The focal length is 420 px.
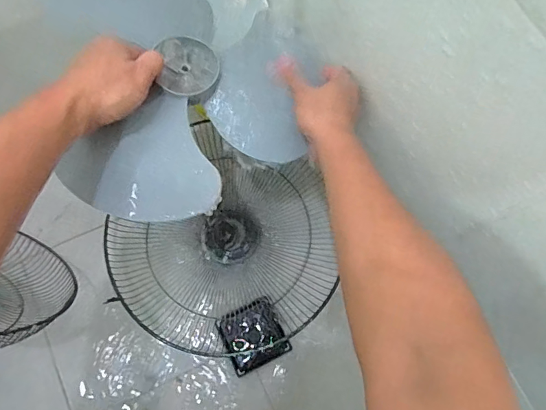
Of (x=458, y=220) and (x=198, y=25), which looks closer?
(x=458, y=220)

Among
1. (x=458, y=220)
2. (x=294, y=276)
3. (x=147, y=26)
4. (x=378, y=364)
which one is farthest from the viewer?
(x=294, y=276)

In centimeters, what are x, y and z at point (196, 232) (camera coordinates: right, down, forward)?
(-13.7, 4.8, 74.4)

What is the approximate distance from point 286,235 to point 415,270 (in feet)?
1.45

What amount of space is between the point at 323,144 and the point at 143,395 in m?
0.51

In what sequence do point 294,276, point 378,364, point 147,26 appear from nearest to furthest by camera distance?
point 378,364 → point 147,26 → point 294,276

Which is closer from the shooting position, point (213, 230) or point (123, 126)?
point (123, 126)

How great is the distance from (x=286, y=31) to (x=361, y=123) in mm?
149

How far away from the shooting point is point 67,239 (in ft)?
2.39

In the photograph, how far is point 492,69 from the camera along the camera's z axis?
0.31 metres

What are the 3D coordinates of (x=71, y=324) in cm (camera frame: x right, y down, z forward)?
(-33.8, 19.9, 70.1)

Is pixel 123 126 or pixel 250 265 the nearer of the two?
pixel 123 126

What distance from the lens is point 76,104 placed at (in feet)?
1.16

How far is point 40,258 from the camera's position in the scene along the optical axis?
0.72 metres

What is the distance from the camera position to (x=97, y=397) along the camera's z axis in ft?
2.22

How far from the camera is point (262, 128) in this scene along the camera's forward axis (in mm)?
508

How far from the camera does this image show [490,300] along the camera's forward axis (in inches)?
18.15

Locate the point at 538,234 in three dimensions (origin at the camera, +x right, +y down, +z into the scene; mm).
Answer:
(218, 24, 343)

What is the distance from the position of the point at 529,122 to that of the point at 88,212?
2.245 feet

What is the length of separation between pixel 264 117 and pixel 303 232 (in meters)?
0.28

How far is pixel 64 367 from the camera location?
68.4 centimetres

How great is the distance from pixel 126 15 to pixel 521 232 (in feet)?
1.93

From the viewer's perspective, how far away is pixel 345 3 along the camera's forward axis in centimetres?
46.6
